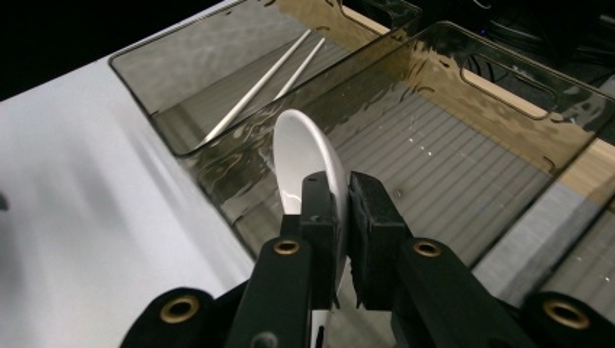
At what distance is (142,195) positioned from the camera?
29.5 centimetres

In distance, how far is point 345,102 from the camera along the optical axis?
29.2 centimetres

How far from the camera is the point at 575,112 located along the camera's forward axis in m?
0.243

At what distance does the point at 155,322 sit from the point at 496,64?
1.027ft

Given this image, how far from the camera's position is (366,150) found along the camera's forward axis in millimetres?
302

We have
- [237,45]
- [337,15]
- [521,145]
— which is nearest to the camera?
[521,145]

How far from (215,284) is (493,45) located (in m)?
0.301

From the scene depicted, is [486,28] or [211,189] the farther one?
[486,28]

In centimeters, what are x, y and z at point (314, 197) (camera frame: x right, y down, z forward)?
(0.2, 0.6, 8.5)

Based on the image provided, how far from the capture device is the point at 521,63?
253mm

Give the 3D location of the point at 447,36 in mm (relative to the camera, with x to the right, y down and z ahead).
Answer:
(131, -128, 292)

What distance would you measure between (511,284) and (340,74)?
0.205 meters

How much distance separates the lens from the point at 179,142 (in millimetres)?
326

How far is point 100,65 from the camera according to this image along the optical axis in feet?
1.357

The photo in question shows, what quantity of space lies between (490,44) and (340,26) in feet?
0.628

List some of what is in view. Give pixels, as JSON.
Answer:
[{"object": "white spoon", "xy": [305, 155]}]

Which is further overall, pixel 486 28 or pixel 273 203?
pixel 486 28

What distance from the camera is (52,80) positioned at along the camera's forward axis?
0.404 meters
